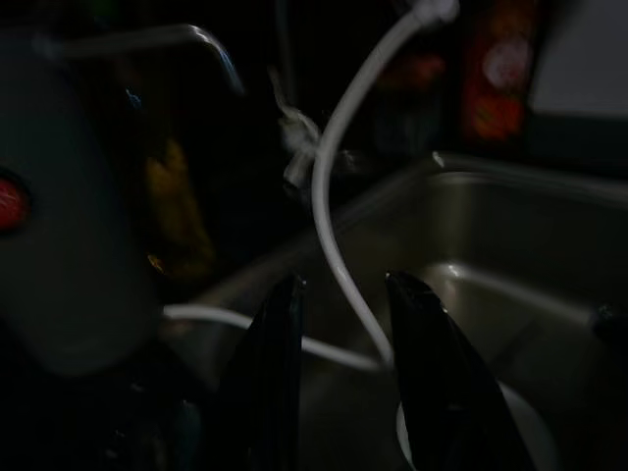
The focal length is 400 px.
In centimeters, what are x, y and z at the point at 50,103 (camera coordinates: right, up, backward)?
(-16.0, 7.8, -23.7)

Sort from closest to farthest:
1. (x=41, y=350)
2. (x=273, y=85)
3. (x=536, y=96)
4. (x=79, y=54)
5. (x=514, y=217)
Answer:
(x=79, y=54) < (x=41, y=350) < (x=273, y=85) < (x=514, y=217) < (x=536, y=96)

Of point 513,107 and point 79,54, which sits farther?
point 513,107

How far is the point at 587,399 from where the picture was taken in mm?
475

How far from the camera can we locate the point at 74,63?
25.1cm

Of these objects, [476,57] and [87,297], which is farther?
[476,57]

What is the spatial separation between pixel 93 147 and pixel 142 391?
17.9 centimetres

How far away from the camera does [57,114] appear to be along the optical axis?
241mm

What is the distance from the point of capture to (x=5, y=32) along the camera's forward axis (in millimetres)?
213

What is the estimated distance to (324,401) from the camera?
501 millimetres

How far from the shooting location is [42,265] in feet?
0.853

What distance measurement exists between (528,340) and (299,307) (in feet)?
1.894

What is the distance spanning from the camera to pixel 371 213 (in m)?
0.552

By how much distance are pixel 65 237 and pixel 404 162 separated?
1.629 ft

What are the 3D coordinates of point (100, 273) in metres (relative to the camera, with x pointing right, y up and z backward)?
(-0.158, -0.029, -0.287)

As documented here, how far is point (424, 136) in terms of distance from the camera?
65.0 cm

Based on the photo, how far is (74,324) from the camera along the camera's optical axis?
288mm

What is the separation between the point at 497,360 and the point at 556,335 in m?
0.101

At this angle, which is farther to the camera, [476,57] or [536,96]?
[536,96]

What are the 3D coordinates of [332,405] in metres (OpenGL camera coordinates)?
(0.017, -0.216, -0.497)

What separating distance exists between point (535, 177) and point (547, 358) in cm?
25.2

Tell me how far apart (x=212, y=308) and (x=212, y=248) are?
0.065 m

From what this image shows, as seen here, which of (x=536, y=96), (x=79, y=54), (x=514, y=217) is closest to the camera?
(x=79, y=54)
